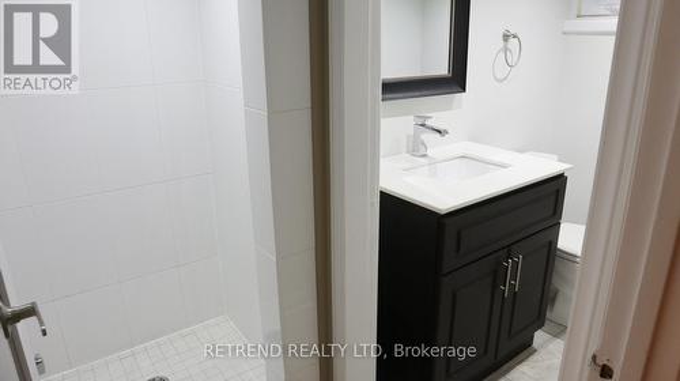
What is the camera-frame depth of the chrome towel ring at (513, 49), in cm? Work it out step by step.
Opposite edges: (509, 29), (512, 68)
Actual span parallel to the image plane ≈ 18.9 cm
Span in the image = √((512 - 509)² + (68 - 29)²) = 39 px
Focal length ≈ 440 px
Depth = focal length × actual span / span in the image = 440 × 18.9 / 39 = 213.2 cm
